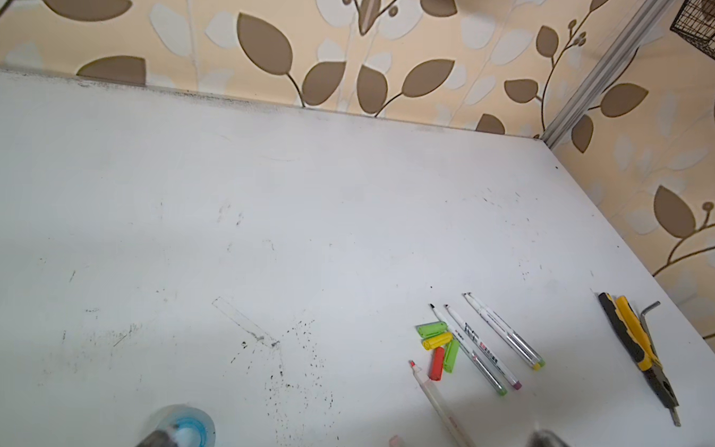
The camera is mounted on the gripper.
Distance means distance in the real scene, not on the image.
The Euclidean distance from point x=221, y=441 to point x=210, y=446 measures 0.5 inches.
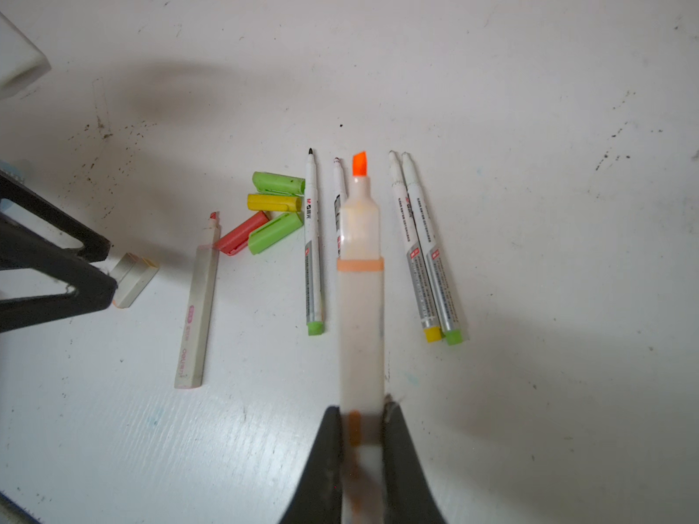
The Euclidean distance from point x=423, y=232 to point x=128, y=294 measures 8.9 inches.
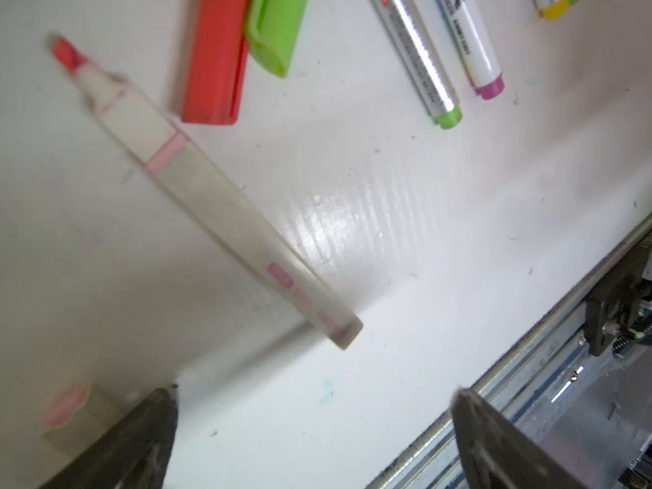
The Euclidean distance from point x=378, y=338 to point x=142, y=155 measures 4.6 inches.
